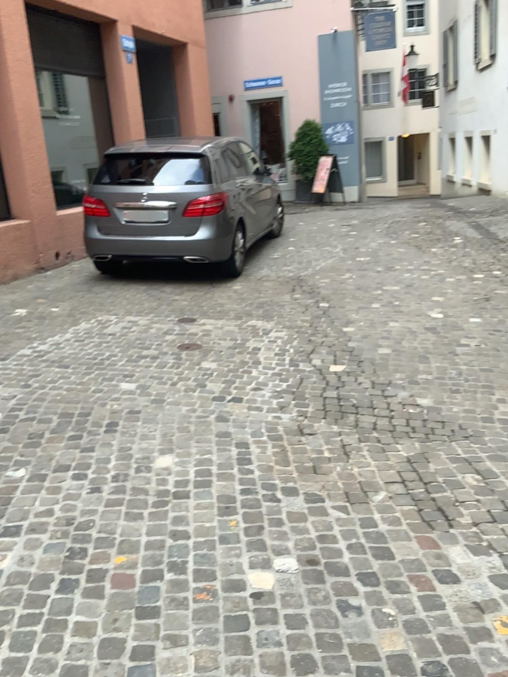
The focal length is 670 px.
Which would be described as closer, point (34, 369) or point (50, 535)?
point (50, 535)

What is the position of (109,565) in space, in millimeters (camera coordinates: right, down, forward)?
(-554, 876, 2578)

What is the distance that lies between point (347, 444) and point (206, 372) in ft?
4.47

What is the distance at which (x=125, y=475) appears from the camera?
327 cm

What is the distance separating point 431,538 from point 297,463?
84 centimetres

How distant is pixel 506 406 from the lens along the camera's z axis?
418 centimetres

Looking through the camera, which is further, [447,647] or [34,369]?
[34,369]

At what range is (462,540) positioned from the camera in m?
2.80

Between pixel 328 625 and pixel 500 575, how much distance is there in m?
0.75

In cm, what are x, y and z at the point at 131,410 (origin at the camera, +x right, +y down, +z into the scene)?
(-74, 43, 405)

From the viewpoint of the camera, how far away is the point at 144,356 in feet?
16.3

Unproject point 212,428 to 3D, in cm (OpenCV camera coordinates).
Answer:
(-23, 52, 382)

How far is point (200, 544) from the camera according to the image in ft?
8.93

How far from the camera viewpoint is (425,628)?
2291 mm

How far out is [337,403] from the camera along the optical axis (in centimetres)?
418

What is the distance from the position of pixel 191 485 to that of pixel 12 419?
4.35 ft

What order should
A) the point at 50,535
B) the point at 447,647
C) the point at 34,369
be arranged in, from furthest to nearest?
the point at 34,369 > the point at 50,535 > the point at 447,647

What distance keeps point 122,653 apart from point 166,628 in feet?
0.55

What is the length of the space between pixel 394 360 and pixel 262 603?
280 centimetres

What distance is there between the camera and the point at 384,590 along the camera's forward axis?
2470mm

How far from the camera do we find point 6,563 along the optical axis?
102 inches

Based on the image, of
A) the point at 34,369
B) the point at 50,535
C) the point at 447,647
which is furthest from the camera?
the point at 34,369
